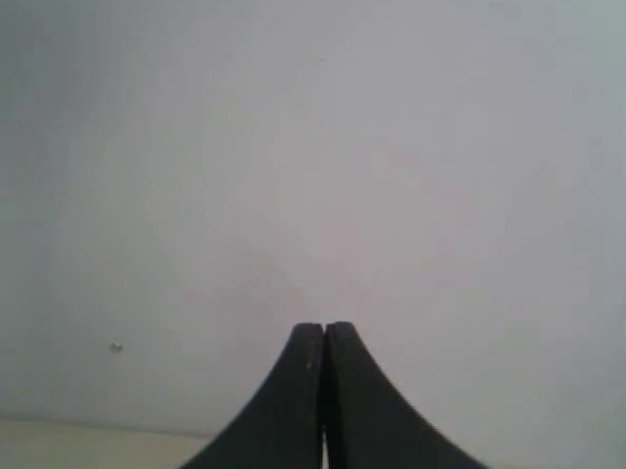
Quick one: depth of the point at 206,149?
72.0cm
How far into the scene is the point at 212,84, counting from the camera?
70.7cm
depth from camera for the point at 301,148
69.2cm
depth from camera for the point at 555,436
67.1cm
